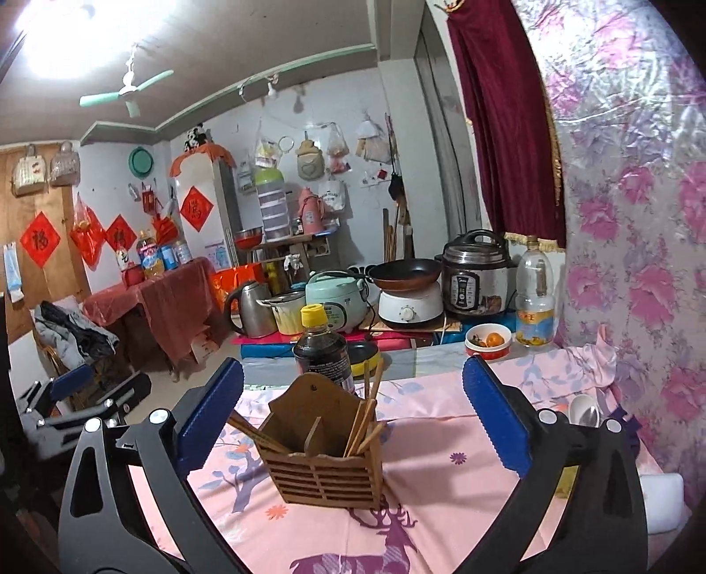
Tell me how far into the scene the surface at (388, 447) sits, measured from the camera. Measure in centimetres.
38.8 cm
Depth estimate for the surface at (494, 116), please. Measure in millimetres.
732 mm
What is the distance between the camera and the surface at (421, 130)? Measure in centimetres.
191.4 cm
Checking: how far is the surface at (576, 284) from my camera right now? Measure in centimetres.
47.0 cm
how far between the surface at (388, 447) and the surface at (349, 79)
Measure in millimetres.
2661 mm
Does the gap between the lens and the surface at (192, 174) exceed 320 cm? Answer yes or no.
no
